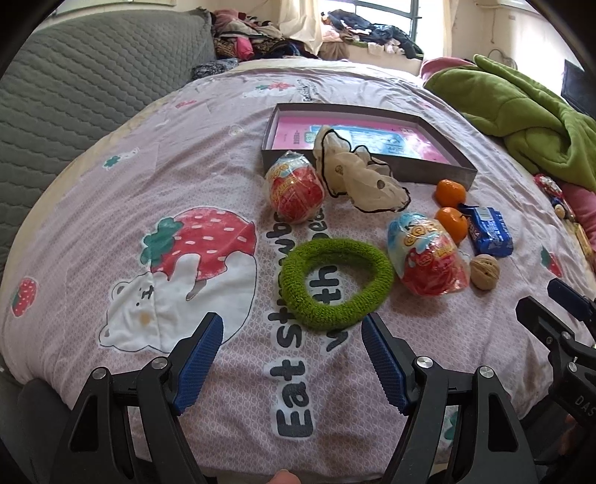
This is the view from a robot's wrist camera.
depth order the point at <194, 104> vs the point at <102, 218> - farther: The point at <194, 104>
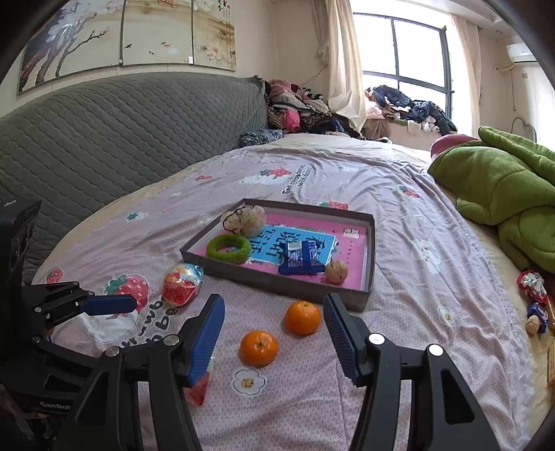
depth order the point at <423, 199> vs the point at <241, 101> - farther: The point at <241, 101>
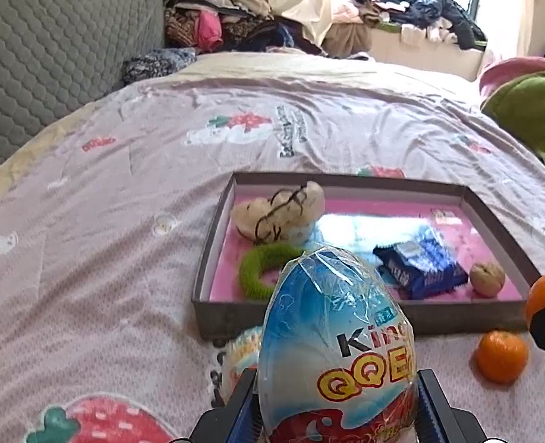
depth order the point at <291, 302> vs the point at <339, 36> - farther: The point at <339, 36>
